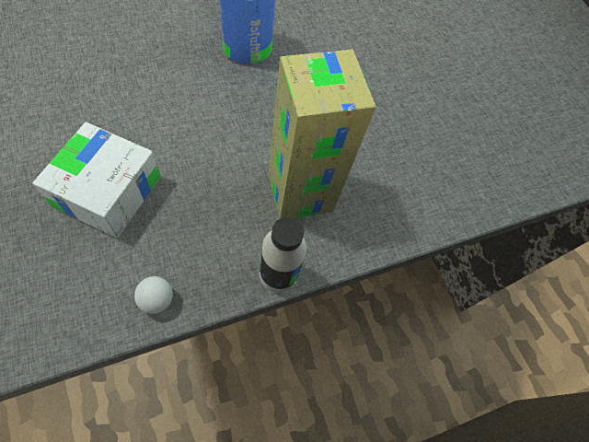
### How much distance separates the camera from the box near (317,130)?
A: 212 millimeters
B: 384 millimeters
B

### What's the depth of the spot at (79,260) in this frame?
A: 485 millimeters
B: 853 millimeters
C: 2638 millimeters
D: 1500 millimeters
A

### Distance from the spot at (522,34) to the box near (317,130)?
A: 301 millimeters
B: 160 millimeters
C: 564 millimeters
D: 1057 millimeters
C

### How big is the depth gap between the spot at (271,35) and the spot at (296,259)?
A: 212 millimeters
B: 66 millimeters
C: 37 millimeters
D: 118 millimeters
A

